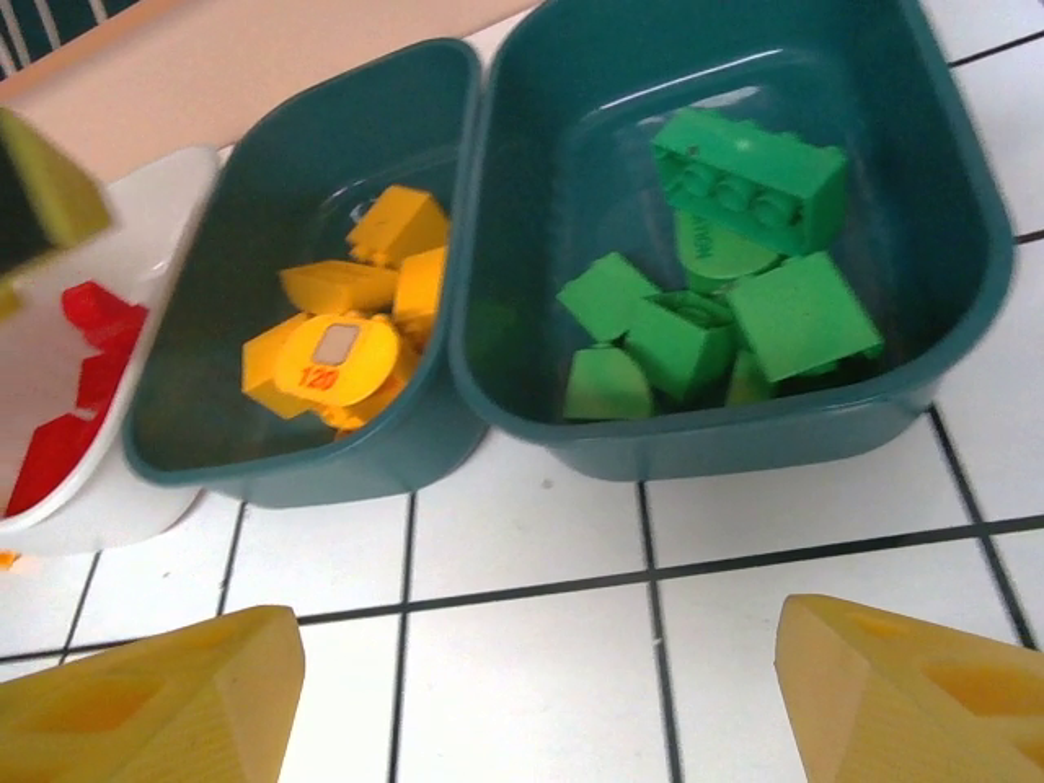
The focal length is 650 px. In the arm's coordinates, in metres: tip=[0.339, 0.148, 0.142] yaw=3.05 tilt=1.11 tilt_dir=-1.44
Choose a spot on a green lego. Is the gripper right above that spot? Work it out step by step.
Green lego: at (774, 188)
Where the gripper would land: (710, 739)
Error right in the image ≈ 0.058 m
Error up in the image ≈ 0.145 m
Image right, in the arm's axes = (cos(yaw), sin(yaw)) = (cos(3.05), sin(3.05)) = (-0.996, 0.091)
Image up, in the arm's axes = (-sin(yaw), cos(yaw)) = (-0.091, -0.996)
Move = error right * image right + error up * image up = 0.058 * (-0.996, 0.091) + 0.145 * (-0.091, -0.996) = (-0.071, -0.139) m
New position = tip + move = (0.339, 0.148) + (-0.071, -0.139) = (0.268, 0.009) m
Distance to move = sqrt((-0.071)^2 + (-0.139)^2) = 0.156 m
Lined up (within 0.02 m)? 0.156 >= 0.02, so no
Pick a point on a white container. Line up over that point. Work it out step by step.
White container: at (103, 506)
Where the gripper would land: (710, 739)
Error right in the image ≈ -0.241 m
Error up in the image ≈ 0.099 m
Image right, in the arm's axes = (cos(yaw), sin(yaw)) = (cos(3.05), sin(3.05)) = (-0.996, 0.091)
Image up, in the arm's axes = (-sin(yaw), cos(yaw)) = (-0.091, -0.996)
Move = error right * image right + error up * image up = -0.241 * (-0.996, 0.091) + 0.099 * (-0.091, -0.996) = (0.231, -0.121) m
New position = tip + move = (0.339, 0.148) + (0.231, -0.121) = (0.570, 0.027) m
Distance to move = sqrt(0.231^2 + (-0.121)^2) = 0.261 m
Lined up before moving (within 0.02 m)? 0.261 >= 0.02, so no
